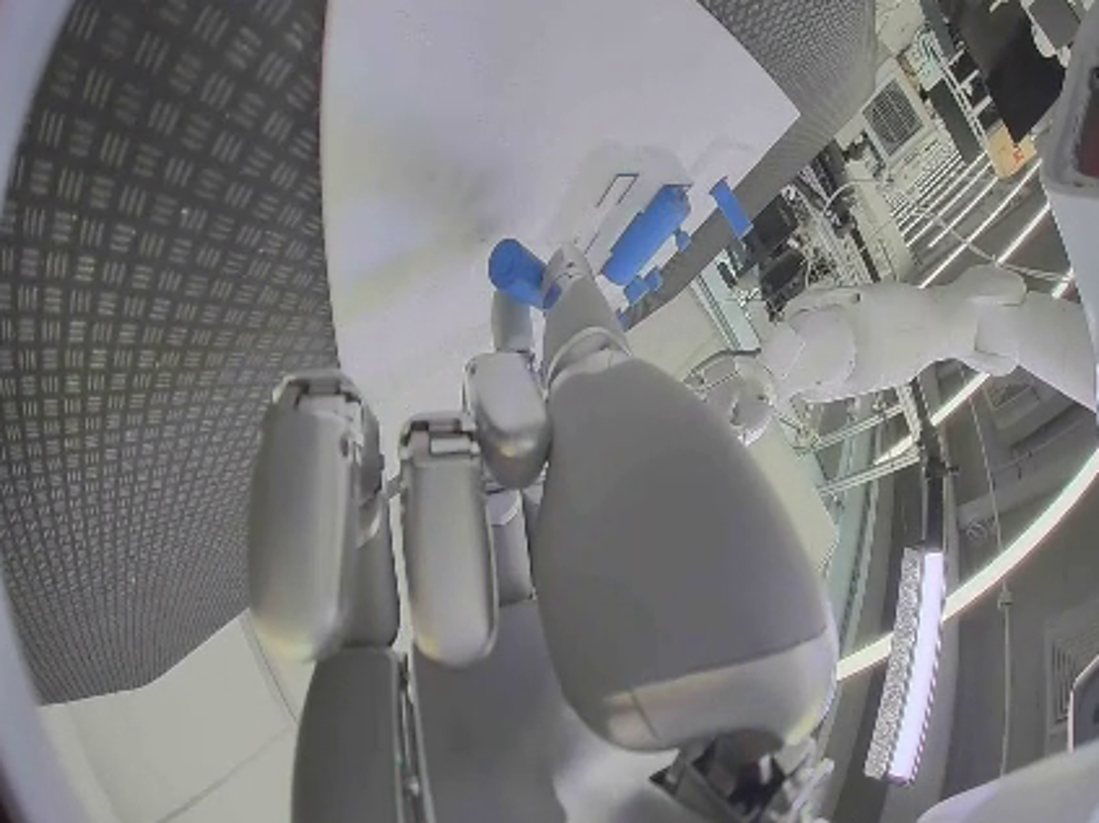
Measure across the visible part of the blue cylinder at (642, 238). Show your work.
Physical size ≈ 6.2 cm
Opposite edges: (608, 278), (684, 190)
Size in the image = sqrt((684 - 608)^2 + (278 - 190)^2) = 116 px
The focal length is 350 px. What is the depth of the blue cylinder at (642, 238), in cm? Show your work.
Distance from the camera = focal length * physical size / size in the image = 350 * 6.2 / 116 = 18.7 cm
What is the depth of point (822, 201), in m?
0.648
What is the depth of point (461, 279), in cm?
15.3
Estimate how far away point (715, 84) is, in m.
0.152
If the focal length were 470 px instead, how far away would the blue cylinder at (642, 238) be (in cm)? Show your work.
Distance from the camera = focal length * physical size / size in the image = 470 * 6.2 / 116 = 25.1 cm
